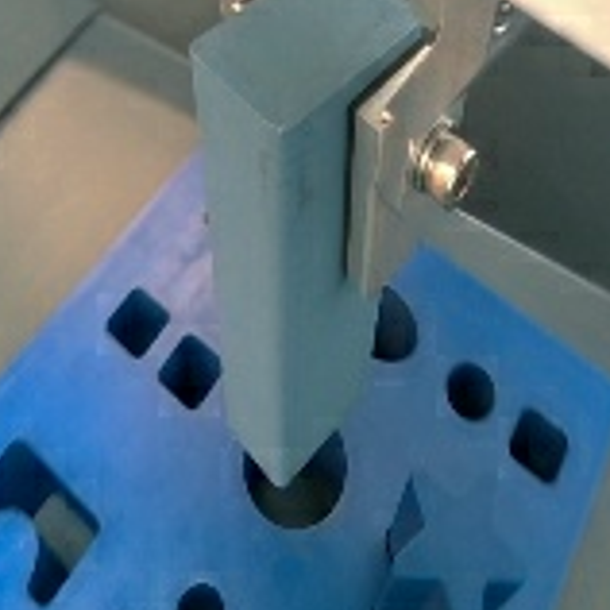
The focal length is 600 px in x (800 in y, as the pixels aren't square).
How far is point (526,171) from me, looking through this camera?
34.8 cm
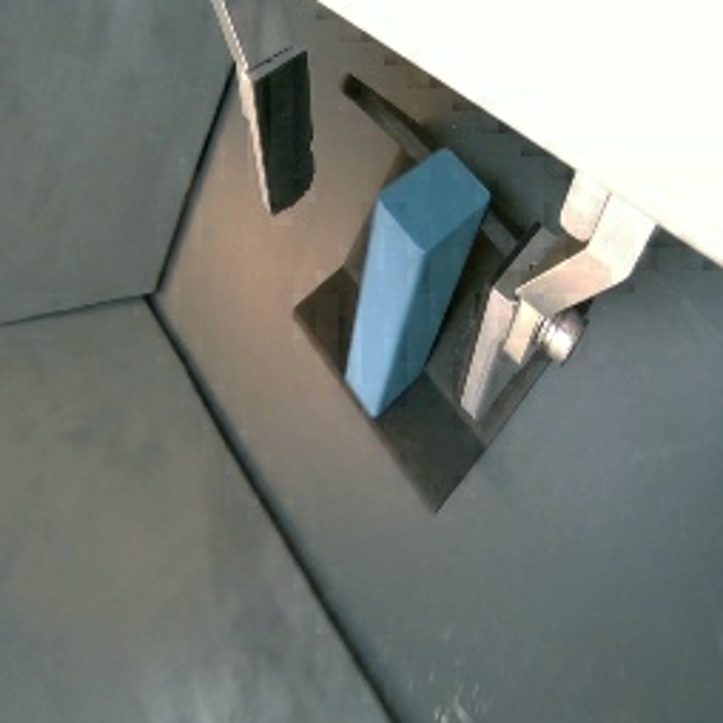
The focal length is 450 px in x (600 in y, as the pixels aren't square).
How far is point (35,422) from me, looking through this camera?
35.1 cm
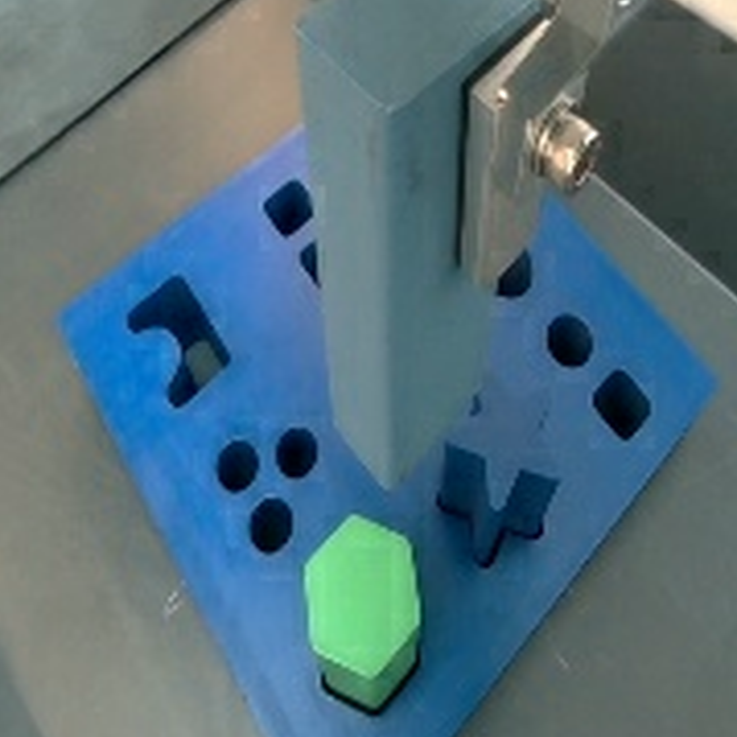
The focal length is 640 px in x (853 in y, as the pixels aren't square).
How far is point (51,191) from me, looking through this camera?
41.4 cm
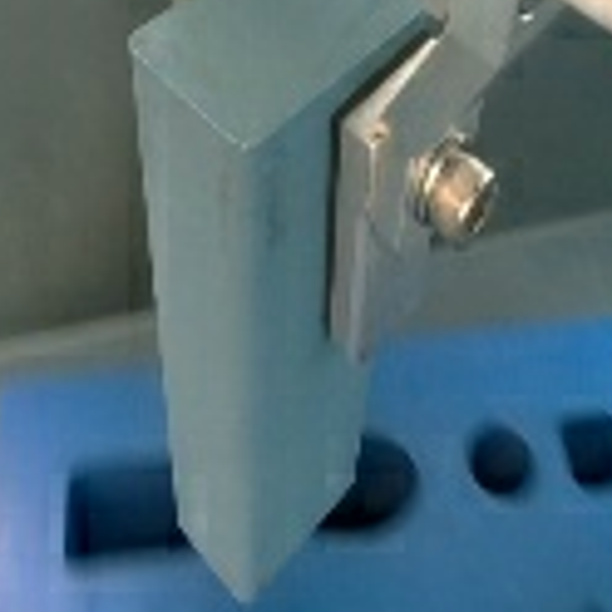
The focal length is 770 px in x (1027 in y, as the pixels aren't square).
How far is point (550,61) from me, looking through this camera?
34.3 cm
